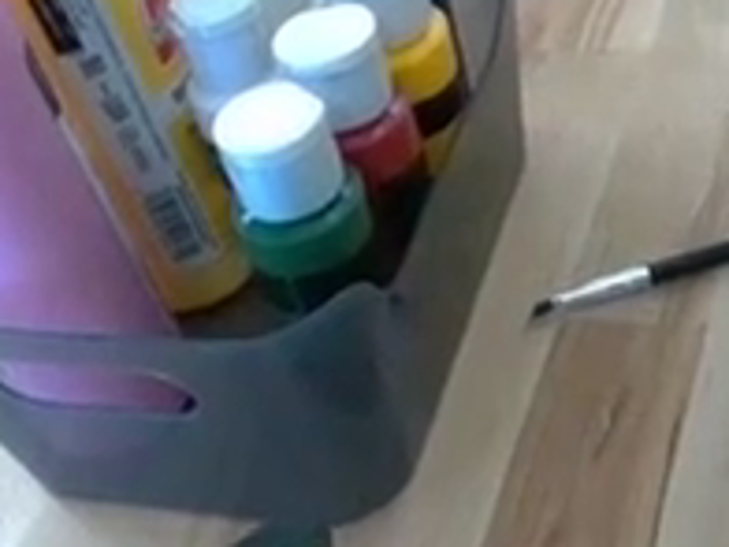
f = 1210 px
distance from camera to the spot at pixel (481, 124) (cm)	36.5
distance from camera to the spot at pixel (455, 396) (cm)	34.7
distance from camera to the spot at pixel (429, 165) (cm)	33.8
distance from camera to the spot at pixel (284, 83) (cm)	29.5
